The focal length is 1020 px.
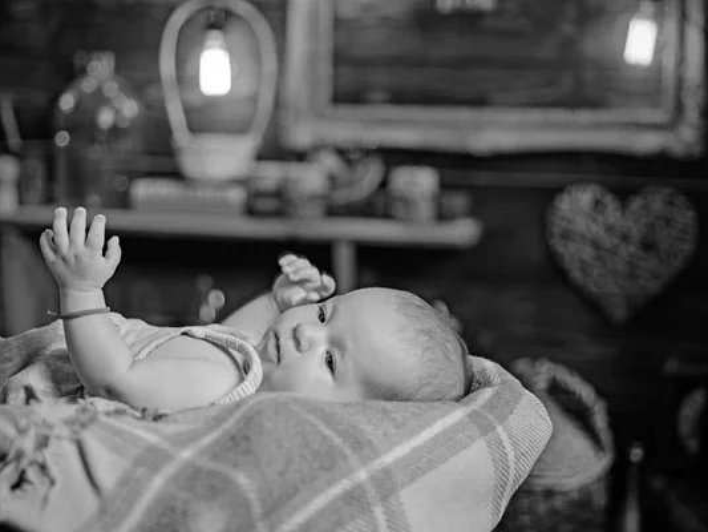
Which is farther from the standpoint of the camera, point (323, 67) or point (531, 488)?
point (323, 67)

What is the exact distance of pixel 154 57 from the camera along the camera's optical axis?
3400mm

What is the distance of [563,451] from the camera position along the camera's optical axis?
272 centimetres

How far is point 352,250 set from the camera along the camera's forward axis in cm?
303

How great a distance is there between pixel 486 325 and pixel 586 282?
348mm

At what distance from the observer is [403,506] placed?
3.41 feet

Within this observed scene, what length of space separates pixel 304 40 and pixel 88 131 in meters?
0.76

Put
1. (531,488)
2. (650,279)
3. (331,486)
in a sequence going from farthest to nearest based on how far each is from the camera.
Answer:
(650,279), (531,488), (331,486)

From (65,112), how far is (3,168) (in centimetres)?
32

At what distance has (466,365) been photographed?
1.42 meters

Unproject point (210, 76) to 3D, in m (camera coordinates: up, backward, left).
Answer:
(0.53, -2.87, 0.40)

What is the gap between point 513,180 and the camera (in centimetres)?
324

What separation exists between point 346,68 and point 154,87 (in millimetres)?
649

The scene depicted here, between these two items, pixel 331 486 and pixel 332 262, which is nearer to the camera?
pixel 331 486

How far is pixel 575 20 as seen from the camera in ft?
10.4

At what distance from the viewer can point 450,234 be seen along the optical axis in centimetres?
295

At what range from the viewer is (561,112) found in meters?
3.18

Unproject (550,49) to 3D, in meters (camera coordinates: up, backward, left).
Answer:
(0.67, -3.19, -0.61)

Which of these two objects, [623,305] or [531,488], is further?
[623,305]

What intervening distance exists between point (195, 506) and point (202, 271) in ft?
8.22

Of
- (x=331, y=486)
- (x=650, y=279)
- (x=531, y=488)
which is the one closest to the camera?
(x=331, y=486)

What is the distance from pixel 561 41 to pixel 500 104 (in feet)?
0.88

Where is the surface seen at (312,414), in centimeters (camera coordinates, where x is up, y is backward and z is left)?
(-16, -107, 4)
